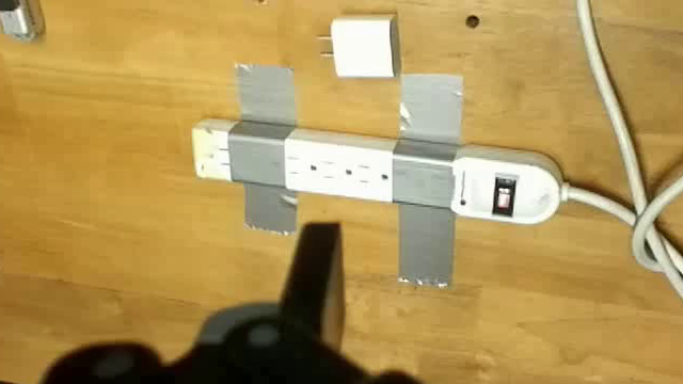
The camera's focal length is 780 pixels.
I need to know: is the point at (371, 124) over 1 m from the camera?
No
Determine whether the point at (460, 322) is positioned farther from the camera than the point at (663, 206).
Yes
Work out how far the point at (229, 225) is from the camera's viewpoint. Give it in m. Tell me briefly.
Relative to the camera, the point at (229, 225) sits at a depth of 0.636 m.
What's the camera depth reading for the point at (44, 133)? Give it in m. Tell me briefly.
From the lens, the point at (44, 133) is about 0.654 m away.
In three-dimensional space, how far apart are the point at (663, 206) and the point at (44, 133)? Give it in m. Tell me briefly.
The distance separating the point at (663, 206) and the point at (44, 133) is roughly 0.474 m.
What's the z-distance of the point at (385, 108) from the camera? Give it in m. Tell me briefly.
The distance between the lens and the point at (385, 108) is 0.551 m.
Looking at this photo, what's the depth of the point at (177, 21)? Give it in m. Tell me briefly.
Measured from the camera, the point at (177, 21) is 0.574 m away.
